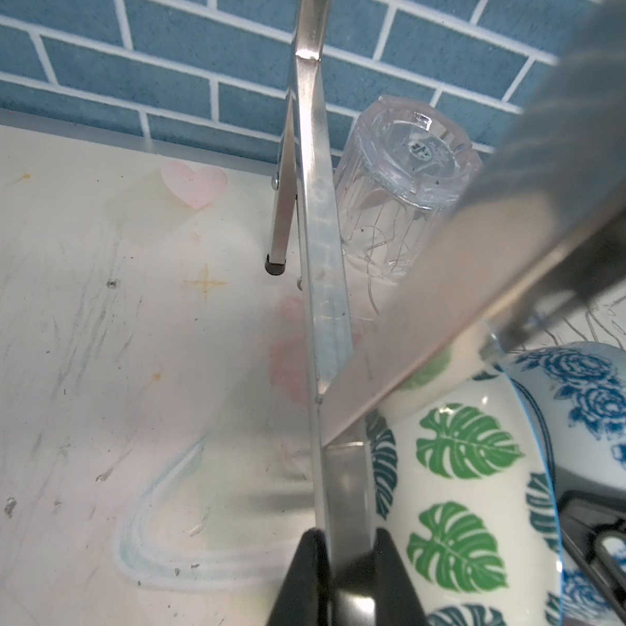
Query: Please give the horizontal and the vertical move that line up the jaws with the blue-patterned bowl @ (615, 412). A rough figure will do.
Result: 10 centimetres right / 1 centimetre up
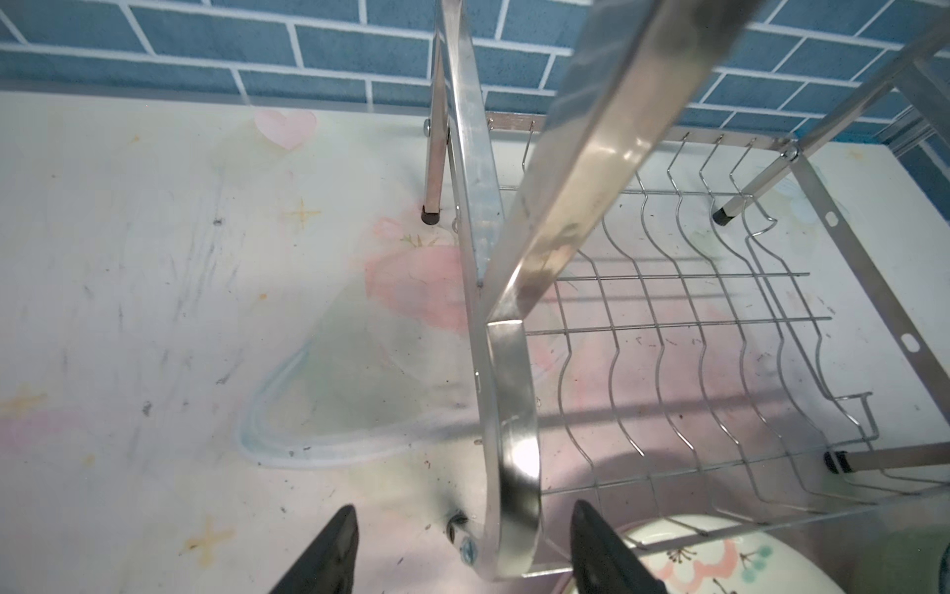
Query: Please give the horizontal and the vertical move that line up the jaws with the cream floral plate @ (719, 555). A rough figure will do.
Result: 15 centimetres right / 11 centimetres down
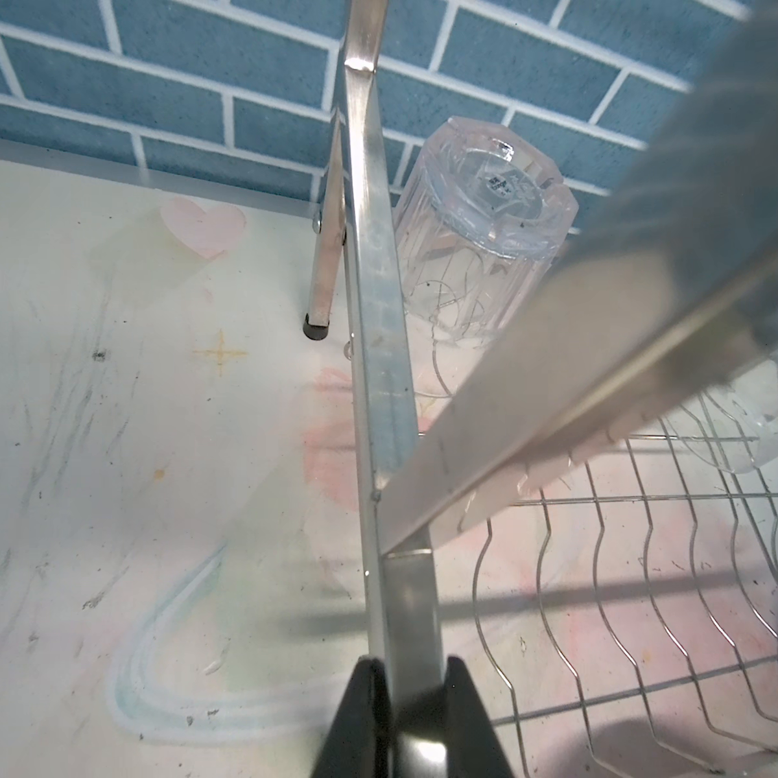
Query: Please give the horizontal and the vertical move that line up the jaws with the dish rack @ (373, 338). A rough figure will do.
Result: 1 centimetre left / 6 centimetres up
